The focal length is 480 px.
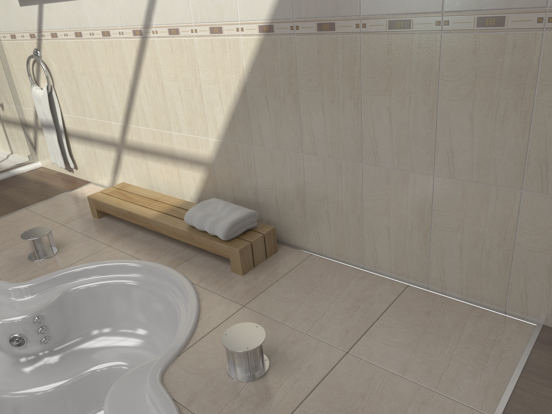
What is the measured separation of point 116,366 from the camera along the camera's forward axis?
2.32 m

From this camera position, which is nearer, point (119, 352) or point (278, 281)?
point (278, 281)

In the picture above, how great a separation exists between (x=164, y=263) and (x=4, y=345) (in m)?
0.80

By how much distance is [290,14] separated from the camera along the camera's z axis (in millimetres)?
1914

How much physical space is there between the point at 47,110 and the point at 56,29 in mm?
602

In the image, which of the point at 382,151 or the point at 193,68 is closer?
the point at 382,151

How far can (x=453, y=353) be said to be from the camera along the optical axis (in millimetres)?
1636

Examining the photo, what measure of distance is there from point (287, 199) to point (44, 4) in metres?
2.11

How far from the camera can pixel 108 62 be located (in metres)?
2.84

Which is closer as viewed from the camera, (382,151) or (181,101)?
(382,151)

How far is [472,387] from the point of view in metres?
1.50

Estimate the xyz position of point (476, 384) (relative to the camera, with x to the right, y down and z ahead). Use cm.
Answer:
(63, 56, 151)

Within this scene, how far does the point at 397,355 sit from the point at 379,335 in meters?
0.11

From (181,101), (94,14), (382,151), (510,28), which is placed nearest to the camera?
(510,28)

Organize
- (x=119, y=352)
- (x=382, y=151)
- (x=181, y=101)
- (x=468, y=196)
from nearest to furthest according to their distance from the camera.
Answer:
(x=468, y=196), (x=382, y=151), (x=119, y=352), (x=181, y=101)

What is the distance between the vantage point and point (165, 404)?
4.99 feet

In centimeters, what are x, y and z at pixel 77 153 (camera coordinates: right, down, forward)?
(-146, -39, 353)

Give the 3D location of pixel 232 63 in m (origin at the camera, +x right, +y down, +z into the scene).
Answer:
(-0.20, -0.66, 2.21)

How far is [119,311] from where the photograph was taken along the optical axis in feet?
7.96

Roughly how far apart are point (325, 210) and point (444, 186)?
1.91 ft

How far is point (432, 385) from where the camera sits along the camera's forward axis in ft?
4.98

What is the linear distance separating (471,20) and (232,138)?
49.4 inches

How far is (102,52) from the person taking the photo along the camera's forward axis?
112 inches
